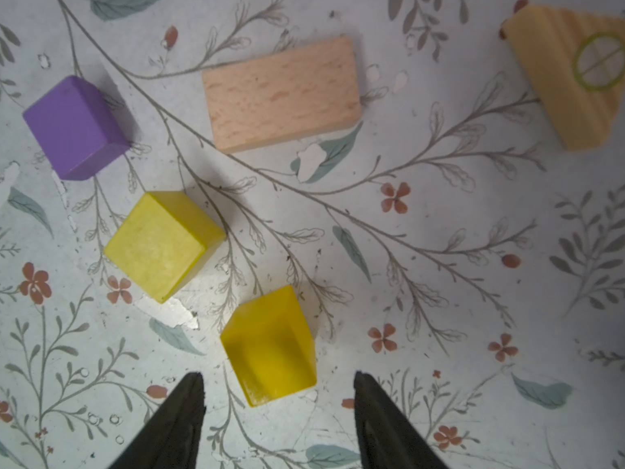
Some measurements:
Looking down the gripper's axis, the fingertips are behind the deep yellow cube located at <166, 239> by 1.1 in.
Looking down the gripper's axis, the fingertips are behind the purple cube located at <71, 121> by 2.4 in.
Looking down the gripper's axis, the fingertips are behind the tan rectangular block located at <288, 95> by 2.2 in.
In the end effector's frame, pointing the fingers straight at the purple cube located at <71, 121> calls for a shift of 3.3 in to the left and 3.0 in up.
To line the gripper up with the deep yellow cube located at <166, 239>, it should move 1.6 in to the left and 1.6 in up.
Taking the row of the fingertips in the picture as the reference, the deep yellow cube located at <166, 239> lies above it.
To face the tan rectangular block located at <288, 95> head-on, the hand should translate 0.2 in to the right and 3.3 in up.
